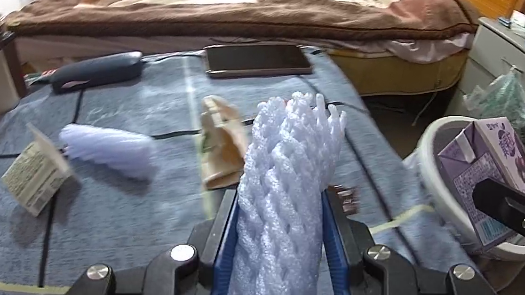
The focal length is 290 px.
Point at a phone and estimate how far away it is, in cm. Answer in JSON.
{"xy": [258, 60], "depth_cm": 42.0}
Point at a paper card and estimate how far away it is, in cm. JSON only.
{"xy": [36, 176], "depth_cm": 17.8}
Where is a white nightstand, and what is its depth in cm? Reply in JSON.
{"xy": [514, 63], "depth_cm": 70.3}
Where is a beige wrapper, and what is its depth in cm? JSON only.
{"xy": [222, 147], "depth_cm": 23.2}
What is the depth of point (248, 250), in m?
0.089
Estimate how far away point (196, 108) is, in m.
0.329
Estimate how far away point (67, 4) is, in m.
0.701
